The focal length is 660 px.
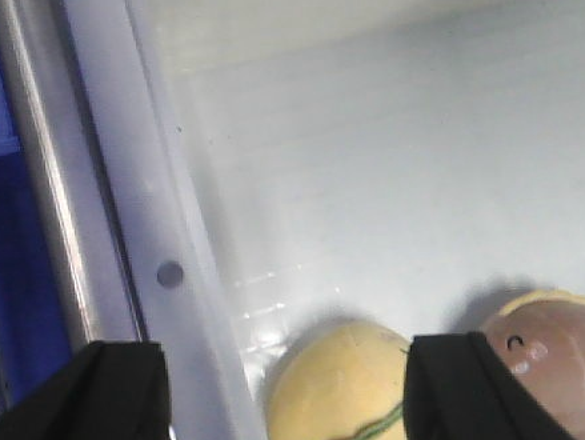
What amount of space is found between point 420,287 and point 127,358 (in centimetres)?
29.3

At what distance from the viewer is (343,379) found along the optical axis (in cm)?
28.6

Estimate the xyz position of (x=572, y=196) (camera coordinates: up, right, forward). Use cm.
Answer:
(1.4, 17.0, 40.3)

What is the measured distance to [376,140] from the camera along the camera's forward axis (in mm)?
385

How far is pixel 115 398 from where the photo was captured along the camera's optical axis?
0.094 meters

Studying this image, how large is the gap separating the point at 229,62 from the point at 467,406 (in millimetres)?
290

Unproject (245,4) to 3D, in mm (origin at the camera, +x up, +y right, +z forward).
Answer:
(97, -21, 297)

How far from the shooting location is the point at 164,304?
0.168 meters

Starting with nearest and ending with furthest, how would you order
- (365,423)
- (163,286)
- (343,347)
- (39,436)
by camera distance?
(39,436)
(163,286)
(365,423)
(343,347)

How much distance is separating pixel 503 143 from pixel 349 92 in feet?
0.346

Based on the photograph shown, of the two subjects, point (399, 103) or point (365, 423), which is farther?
point (399, 103)

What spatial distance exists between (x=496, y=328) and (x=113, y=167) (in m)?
0.223

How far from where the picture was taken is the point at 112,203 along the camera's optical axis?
17.2cm

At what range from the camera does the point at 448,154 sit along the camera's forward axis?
39.8 centimetres

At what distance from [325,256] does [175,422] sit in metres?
0.219

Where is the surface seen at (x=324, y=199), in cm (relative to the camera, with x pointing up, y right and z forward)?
(1.2, 1.9, 38.2)

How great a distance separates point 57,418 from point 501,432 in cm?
5.7

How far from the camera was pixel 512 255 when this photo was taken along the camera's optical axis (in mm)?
390

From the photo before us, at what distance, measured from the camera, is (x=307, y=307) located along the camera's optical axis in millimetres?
366

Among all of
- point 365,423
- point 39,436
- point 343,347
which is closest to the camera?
point 39,436

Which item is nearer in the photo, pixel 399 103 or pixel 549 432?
pixel 549 432

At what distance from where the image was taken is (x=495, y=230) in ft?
1.286
